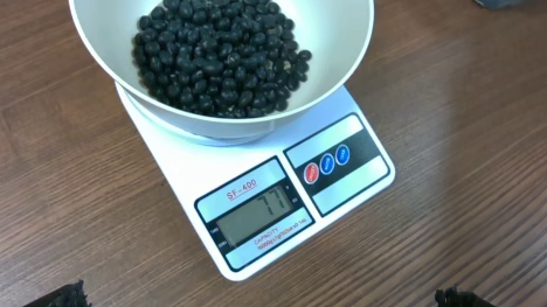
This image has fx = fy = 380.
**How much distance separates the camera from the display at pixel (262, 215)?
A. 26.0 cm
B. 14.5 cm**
A

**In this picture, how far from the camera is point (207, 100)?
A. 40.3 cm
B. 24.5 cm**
B

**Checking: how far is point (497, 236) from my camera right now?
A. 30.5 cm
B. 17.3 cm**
A

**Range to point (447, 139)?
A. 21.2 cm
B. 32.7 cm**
B

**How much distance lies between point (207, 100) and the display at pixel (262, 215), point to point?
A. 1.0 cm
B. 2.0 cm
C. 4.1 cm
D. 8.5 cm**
D

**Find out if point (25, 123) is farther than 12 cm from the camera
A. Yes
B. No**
A

